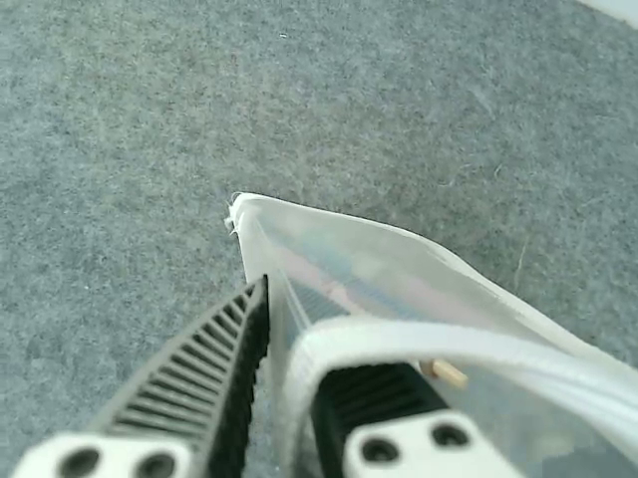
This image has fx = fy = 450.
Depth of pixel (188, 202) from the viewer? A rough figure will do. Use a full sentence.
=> In camera coordinates, pixel (188, 202) has a depth of 0.27m.
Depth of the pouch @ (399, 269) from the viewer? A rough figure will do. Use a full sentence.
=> In camera coordinates, the pouch @ (399, 269) has a depth of 0.25m.
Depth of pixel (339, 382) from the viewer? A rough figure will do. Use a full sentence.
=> In camera coordinates, pixel (339, 382) has a depth of 0.10m.
